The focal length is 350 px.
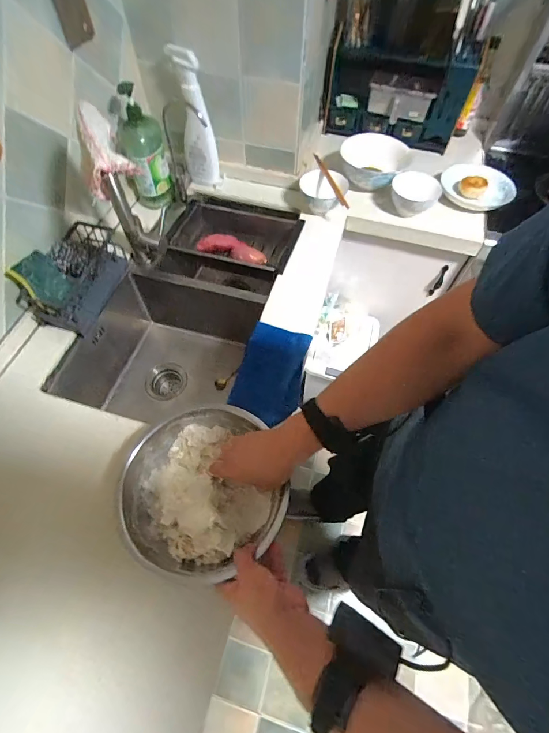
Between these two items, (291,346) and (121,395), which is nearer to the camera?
(291,346)

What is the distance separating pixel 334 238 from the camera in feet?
3.372

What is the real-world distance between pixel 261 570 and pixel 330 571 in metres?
0.914

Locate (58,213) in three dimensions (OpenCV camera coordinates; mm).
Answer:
(-476, -337, 772)

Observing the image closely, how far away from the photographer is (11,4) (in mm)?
564

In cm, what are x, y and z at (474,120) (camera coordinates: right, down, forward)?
(63.9, -78.5, 111.8)

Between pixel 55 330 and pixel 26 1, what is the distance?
0.565m

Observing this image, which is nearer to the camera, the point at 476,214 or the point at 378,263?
the point at 476,214

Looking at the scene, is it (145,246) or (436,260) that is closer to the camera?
(145,246)

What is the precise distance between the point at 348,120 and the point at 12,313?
111.4cm

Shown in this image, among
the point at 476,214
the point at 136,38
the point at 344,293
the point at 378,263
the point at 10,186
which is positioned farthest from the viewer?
the point at 344,293

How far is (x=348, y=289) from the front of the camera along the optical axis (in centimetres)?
119.7

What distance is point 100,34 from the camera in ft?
2.491

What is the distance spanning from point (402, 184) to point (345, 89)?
0.440 metres

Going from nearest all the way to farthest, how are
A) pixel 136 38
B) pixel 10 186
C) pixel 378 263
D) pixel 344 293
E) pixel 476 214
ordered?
1. pixel 10 186
2. pixel 136 38
3. pixel 476 214
4. pixel 378 263
5. pixel 344 293

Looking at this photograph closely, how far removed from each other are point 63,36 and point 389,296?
1.038 m

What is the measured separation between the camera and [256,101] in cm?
86.9

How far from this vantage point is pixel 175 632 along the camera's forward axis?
105.2 cm

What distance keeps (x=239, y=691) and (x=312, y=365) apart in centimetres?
103.9

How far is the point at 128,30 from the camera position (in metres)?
0.805

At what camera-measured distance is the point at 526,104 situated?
1034mm

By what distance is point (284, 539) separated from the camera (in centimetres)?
125.1

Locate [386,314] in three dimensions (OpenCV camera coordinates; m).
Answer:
(0.402, -0.186, 1.262)
